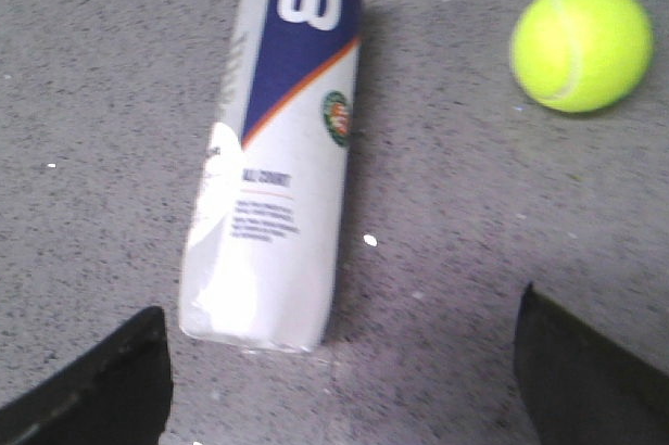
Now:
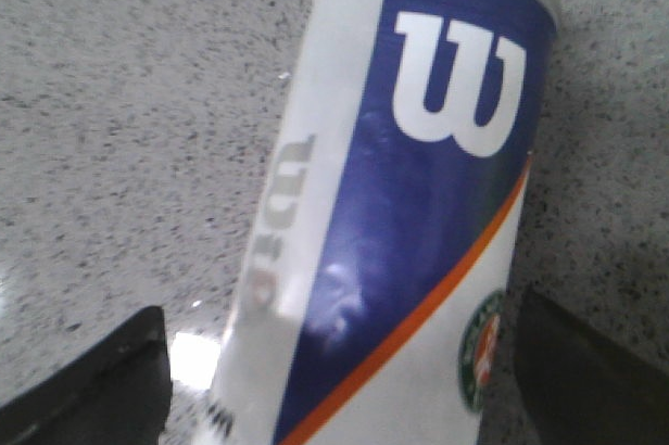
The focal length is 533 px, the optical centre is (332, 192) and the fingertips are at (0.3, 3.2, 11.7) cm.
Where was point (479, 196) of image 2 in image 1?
[324, 45]
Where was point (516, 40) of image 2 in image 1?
out of view
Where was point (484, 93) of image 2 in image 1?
[319, 4]
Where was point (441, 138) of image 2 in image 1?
[301, 21]
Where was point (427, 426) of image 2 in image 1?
[308, 132]
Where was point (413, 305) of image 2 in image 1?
[294, 83]
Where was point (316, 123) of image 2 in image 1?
[247, 27]
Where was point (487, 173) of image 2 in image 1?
[327, 37]
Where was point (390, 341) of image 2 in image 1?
[285, 96]
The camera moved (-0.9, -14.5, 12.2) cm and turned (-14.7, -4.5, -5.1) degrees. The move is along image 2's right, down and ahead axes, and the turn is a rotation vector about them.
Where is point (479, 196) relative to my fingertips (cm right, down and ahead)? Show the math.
Same point in image 1: (324, 45)
Lens distortion: small
With the camera's turn undone = (324, 45) rotated by (14.7, 4.5, 5.1) degrees = (389, -116)
Parallax in y = -116 − 196 = -312 px
Pixels from centre = -116 − 192 = -308 px
Depth = (focal length × move down − pixels from centre × move ahead) / parallax = (533 × (-14.5) − (-308) × 12.2) / (-312) = (-7728.5 − (-3757.6)) / (-312) = -3970.9 / (-312) = 12.7 cm
Right of the camera = (x − centre x) × depth / focal length = (479 − 332) × 12.7 / 533 = 3.5 cm
Down from the camera = (y − centre y) × depth / focal length = (196 − 192) × 12.7 / 533 = 0.1 cm
From the fingertips = (right, down, depth) − fingertips = (3.5, 0.1, 12.7) − (0.3, 3.2, 11.7) = (3.2, -3.1, 1.0) cm
Is that point where the fingertips would close? no
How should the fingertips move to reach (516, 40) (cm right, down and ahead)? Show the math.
Same point in image 1: out of view, so can't triangulate
Depth by eye ≈ 13.4 cm
Right of the camera = (x − centre x) × depth / focal length = (516 − 332) × 13.4 / 533 = 4.6 cm
Down from the camera = (y − centre y) × depth / focal length = (40 − 192) × 13.4 / 533 = -3.8 cm
From the fingertips = (right, down, depth) − fingertips = (4.6, -3.8, 13.4) − (0.3, 3.2, 11.7) = (4.3, -7.0, 1.7) cm
Is that point where the fingertips would close? no
